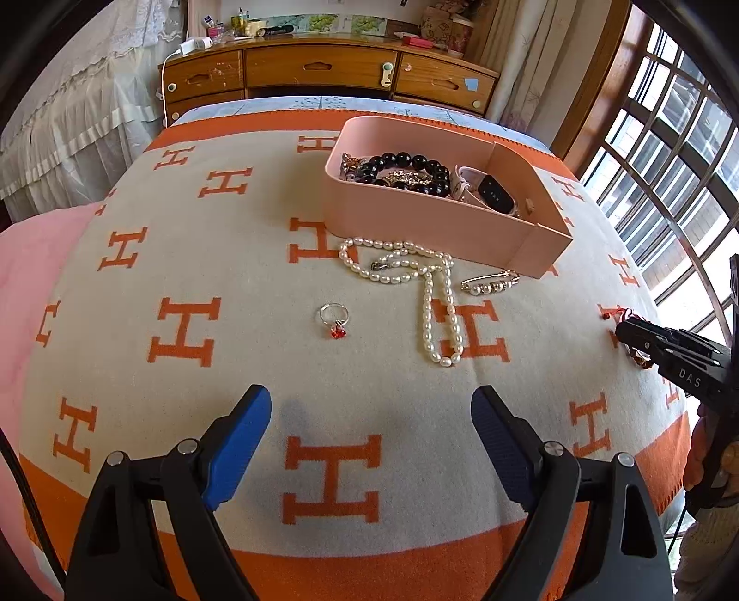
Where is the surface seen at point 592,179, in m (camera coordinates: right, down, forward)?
(0.734, -0.438, 0.631)

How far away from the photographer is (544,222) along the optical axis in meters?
0.191

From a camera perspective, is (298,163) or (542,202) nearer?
(542,202)

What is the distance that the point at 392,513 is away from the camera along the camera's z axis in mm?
110

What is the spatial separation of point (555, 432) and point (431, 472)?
87mm

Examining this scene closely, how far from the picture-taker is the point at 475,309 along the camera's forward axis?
6.87 inches

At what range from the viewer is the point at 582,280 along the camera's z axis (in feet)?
0.689

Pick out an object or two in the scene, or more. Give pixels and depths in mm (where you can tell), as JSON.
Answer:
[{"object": "black bead bracelet", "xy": [407, 169]}, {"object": "pale strap", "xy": [490, 192], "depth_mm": 226}, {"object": "orange-and-cream H-patterned blanket", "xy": [185, 259], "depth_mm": 167}, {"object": "pearl necklace", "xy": [427, 296]}, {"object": "pink tray", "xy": [430, 222], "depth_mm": 171}, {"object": "red stone", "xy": [338, 333], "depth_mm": 153}]

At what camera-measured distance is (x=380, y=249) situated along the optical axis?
0.190m

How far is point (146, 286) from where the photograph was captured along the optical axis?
0.152 metres

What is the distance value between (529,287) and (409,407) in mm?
135

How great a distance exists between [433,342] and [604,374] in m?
0.152

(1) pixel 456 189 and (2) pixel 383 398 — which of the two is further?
(1) pixel 456 189

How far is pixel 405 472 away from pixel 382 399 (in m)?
0.039

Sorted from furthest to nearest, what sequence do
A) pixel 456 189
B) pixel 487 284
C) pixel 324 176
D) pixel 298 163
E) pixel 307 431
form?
pixel 298 163, pixel 456 189, pixel 487 284, pixel 324 176, pixel 307 431

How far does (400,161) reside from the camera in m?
0.240

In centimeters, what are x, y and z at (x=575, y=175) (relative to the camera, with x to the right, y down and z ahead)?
(67.0, -44.4, 65.1)

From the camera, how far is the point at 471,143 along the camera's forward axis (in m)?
0.227
